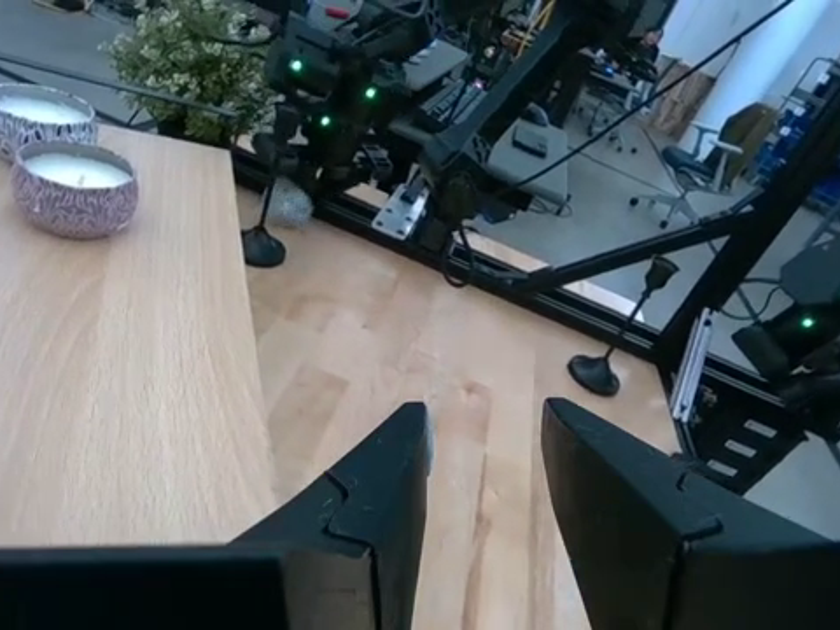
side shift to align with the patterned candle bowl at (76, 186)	Left: 198 millimeters.
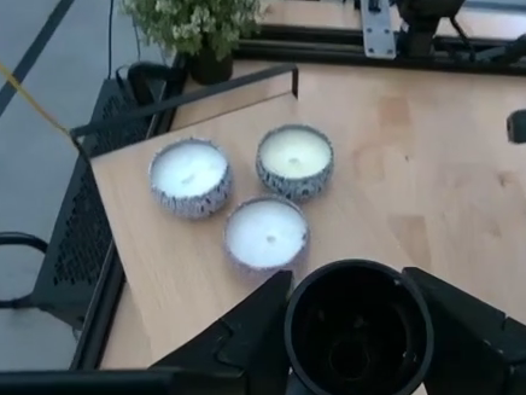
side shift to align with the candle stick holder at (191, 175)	Left: 98 millimeters.
